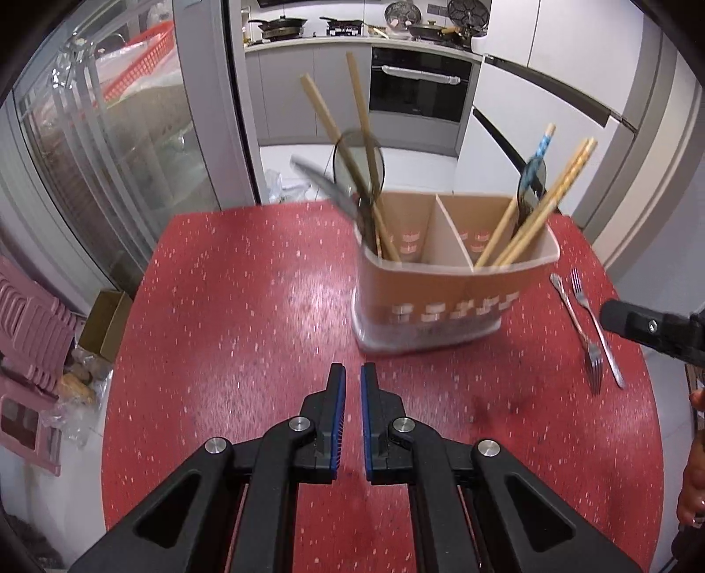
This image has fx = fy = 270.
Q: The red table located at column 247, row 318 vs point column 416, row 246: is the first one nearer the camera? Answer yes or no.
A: no
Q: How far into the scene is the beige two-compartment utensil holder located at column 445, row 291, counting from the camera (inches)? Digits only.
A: 6.7
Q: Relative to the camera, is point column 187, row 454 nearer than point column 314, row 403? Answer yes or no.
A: no
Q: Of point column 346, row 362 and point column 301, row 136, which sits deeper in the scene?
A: point column 301, row 136
